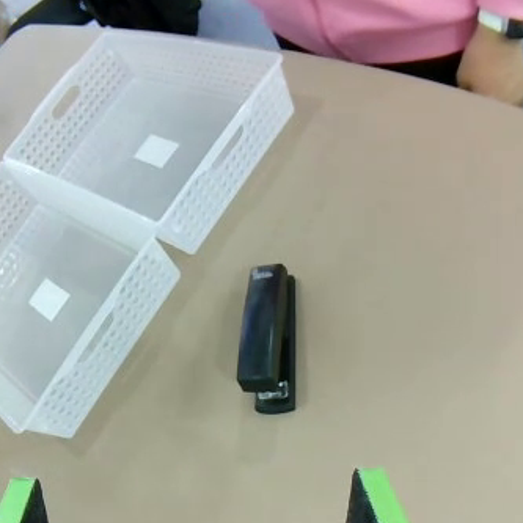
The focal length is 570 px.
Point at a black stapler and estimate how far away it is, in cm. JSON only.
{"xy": [267, 354], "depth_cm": 41.3}
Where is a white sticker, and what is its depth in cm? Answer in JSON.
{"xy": [154, 149], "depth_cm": 63.5}
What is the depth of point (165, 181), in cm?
60.8
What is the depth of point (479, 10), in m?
0.473
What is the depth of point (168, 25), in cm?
195.1
